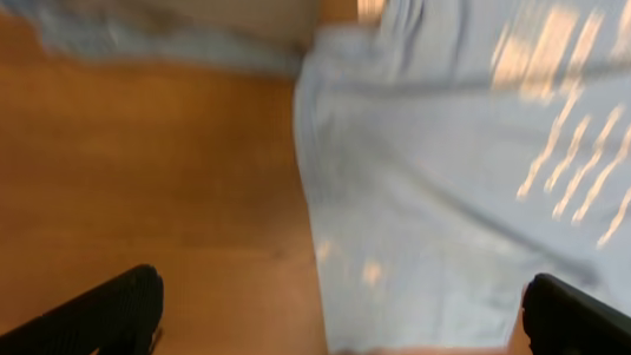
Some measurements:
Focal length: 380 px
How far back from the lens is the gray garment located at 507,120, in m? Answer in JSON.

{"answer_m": 0.346}

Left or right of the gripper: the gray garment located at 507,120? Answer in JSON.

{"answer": "right"}

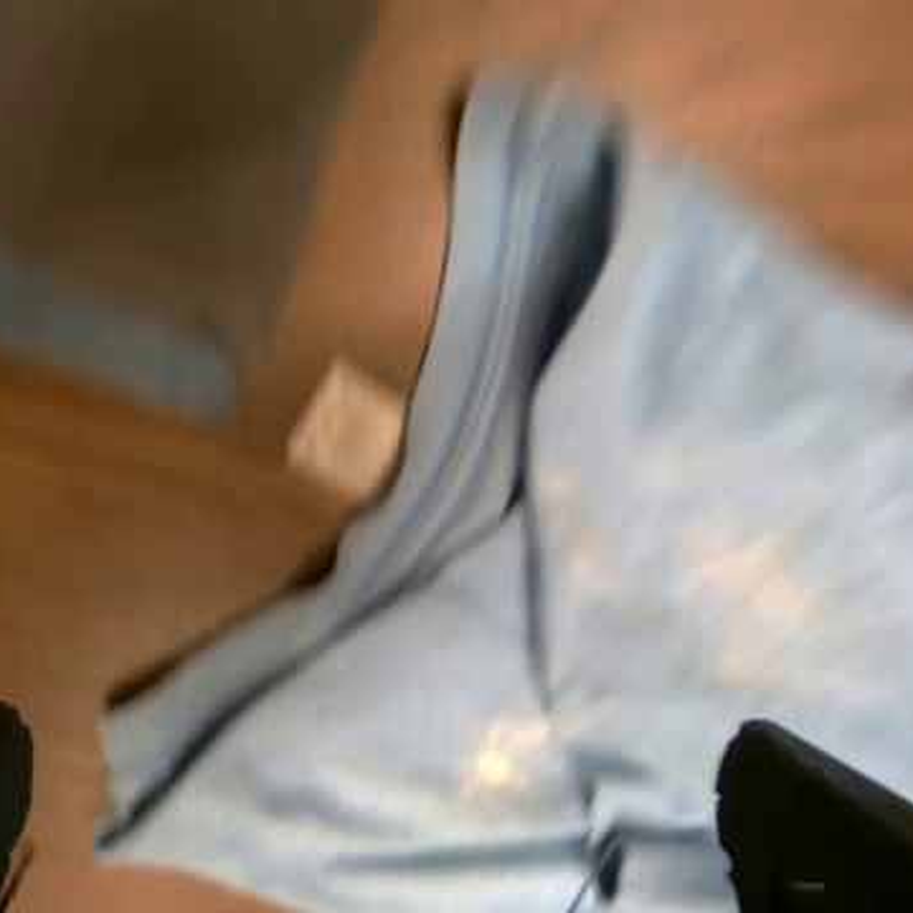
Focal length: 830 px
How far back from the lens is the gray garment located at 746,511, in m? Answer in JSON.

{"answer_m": 0.218}

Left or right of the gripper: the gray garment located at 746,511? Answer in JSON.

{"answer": "right"}

